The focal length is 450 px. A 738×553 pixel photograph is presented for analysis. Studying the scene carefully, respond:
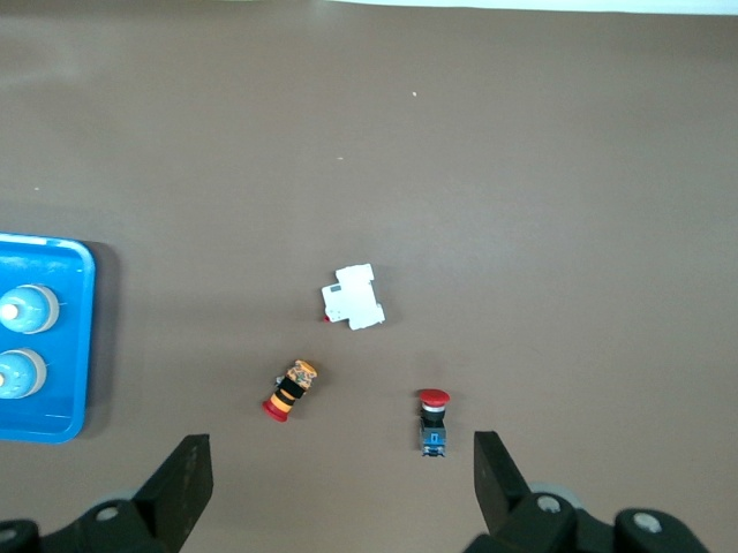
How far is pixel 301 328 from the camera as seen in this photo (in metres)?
0.589

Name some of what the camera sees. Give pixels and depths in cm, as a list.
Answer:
- tray (69, 346): 58.9 cm

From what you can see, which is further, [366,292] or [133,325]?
[133,325]

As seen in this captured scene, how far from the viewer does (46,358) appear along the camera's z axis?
1.937 ft

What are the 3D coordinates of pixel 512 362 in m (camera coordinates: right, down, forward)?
(0.186, 0.111, 0.587)

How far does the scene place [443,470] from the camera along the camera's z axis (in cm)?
59.3

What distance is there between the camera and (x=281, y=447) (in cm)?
59.4

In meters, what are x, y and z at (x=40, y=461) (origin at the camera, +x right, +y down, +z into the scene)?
(-0.448, 0.248, 0.599)

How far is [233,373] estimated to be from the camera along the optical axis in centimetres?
59.1

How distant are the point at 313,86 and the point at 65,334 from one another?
0.464 m

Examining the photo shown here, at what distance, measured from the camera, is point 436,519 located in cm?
59.5

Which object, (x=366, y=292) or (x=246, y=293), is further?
(x=246, y=293)

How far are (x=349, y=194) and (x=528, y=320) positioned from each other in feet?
0.942

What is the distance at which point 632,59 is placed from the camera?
572 mm

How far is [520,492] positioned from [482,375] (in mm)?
492

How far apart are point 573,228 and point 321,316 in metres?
0.350

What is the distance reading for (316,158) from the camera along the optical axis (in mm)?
581
